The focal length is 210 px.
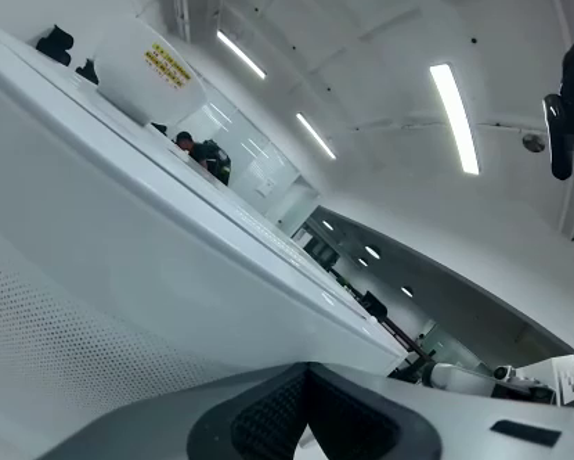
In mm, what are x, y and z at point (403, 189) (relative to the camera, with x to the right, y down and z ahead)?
(2314, -881, 3868)

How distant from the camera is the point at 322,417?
7.5 centimetres

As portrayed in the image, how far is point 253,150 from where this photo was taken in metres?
5.046

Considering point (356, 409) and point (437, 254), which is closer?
point (356, 409)

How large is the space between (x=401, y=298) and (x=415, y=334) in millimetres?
891

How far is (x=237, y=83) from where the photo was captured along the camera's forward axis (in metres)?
4.508

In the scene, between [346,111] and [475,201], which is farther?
[346,111]

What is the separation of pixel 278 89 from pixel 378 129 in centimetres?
273.0

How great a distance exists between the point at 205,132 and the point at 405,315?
613.5 centimetres

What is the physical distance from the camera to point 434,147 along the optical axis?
295.3 cm

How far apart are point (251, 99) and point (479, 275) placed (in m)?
5.723

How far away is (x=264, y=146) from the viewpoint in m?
5.120

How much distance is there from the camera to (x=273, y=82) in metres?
4.767

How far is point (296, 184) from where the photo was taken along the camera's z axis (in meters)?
5.634

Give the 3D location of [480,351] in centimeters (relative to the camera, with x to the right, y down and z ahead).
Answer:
(374.7, 222.9, 263.7)

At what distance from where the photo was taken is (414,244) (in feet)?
10.714

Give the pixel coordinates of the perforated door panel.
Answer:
(32, 312)

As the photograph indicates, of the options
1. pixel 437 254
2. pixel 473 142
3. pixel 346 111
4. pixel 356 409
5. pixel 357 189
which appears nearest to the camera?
pixel 356 409
